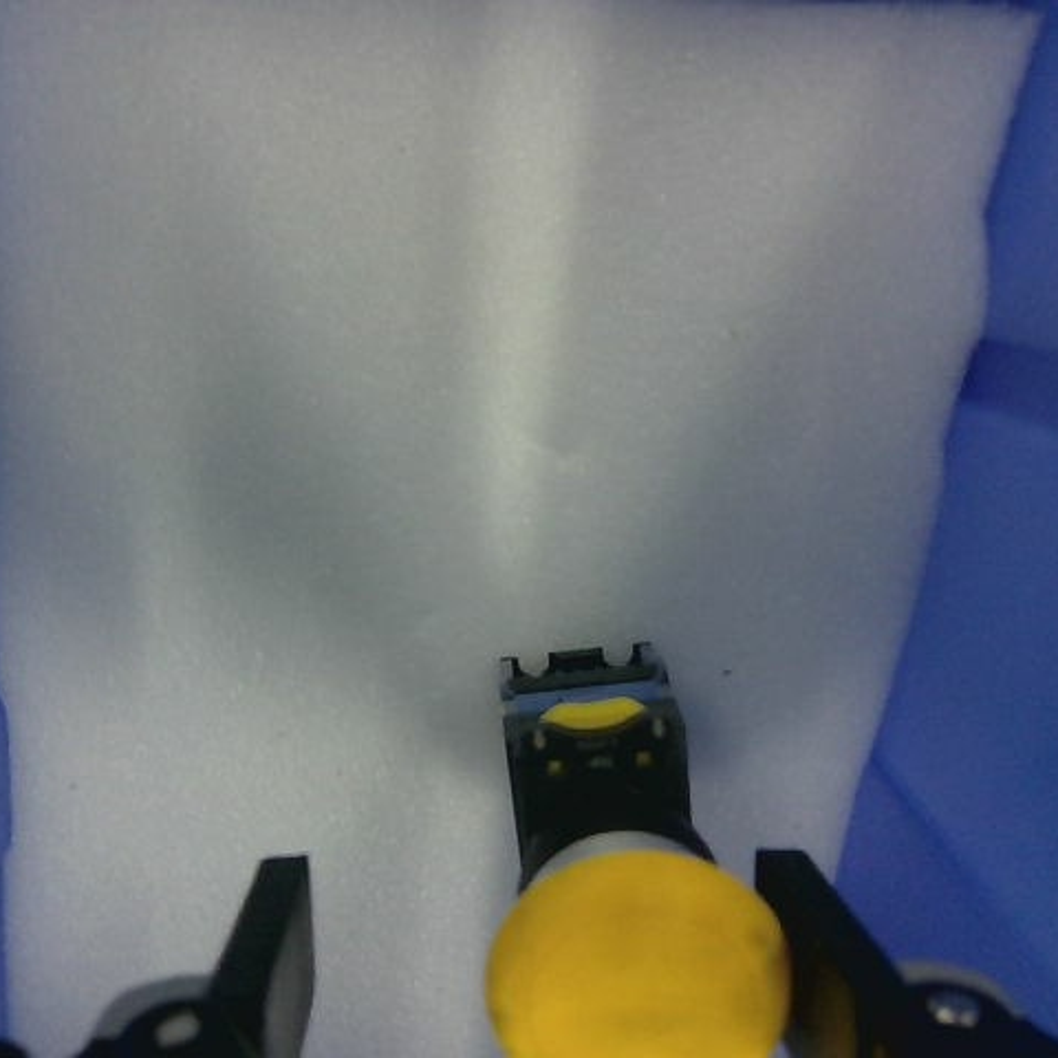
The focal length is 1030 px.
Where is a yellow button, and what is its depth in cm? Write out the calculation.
Location: (609, 715)
Endpoints: (543, 721), (644, 710)
Apparent size = √((644 - 543)² + (721 - 710)²) = 102 px
Physical size ≈ 1.6 cm
Distance = focal length · physical size / apparent size = 1030 · 1.6 / 102 = 16.2 cm
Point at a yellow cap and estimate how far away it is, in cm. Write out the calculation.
Location: (633, 953)
Endpoints: (492, 954), (785, 954)
Apparent size = 785 - 492 = 293 px
Physical size ≈ 3.7 cm
Distance = focal length · physical size / apparent size = 1030 · 3.7 / 293 = 13.0 cm
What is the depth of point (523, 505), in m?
0.190
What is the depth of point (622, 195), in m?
0.174
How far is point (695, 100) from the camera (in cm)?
17.0
